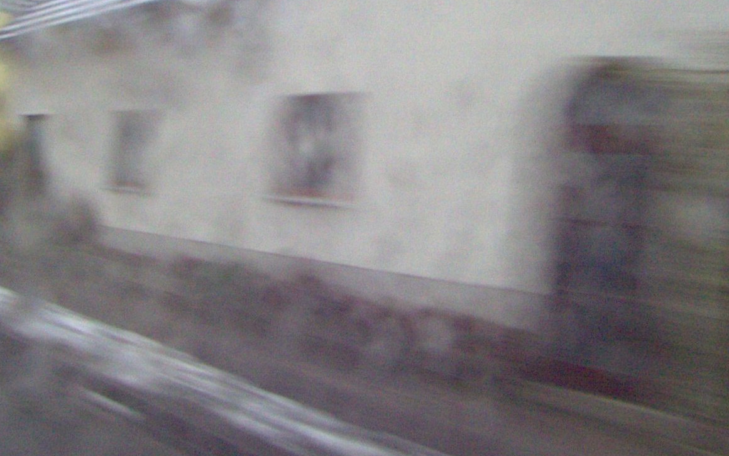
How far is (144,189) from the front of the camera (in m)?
8.31

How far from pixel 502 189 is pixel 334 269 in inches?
74.2

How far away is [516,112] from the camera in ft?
17.3

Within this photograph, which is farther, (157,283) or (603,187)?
(157,283)

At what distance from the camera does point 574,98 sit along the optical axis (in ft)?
17.0

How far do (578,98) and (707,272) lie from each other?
5.23 feet

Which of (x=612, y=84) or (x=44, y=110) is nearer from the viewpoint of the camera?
(x=612, y=84)

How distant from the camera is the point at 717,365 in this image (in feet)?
14.2

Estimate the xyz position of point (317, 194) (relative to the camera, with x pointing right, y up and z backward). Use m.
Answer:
(-0.51, 0.34, -6.51)

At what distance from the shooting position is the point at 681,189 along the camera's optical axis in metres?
4.81

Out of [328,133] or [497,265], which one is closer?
[497,265]

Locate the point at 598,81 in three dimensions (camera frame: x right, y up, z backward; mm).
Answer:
(1850, 1123, -5020)

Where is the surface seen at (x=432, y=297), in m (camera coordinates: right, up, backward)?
(0.59, -0.59, -5.63)

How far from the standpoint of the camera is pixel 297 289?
20.8ft

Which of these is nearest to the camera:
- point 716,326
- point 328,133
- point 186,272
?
point 716,326

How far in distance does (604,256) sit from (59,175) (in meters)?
8.33

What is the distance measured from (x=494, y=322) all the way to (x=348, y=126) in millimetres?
2286

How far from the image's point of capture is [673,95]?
481 centimetres

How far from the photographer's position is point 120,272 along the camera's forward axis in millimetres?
7887

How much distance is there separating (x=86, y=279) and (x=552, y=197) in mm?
5732

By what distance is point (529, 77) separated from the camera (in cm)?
521

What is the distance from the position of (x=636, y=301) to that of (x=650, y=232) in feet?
1.70

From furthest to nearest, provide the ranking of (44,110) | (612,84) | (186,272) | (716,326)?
(44,110)
(186,272)
(612,84)
(716,326)
